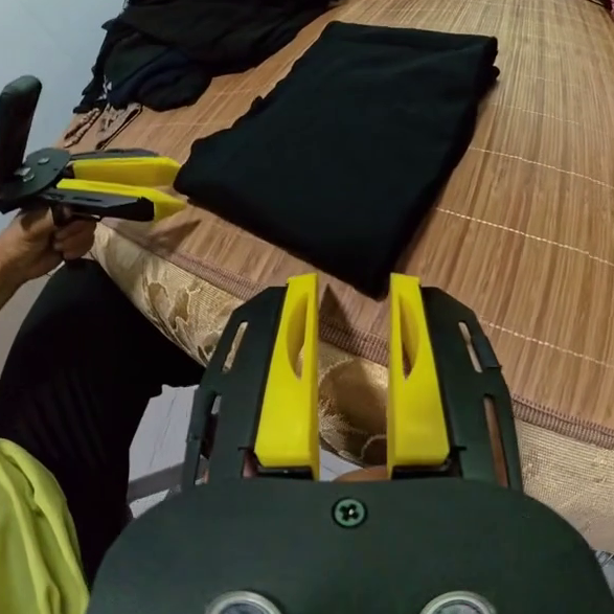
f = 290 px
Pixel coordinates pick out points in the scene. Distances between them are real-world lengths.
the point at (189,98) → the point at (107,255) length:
12.0 inches
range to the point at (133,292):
14.0 inches
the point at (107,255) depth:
15.5 inches
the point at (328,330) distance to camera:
8.3 inches
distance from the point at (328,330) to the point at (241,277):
3.8 inches
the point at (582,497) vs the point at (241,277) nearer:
the point at (582,497)
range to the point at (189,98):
16.9 inches
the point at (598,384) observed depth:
4.7 inches
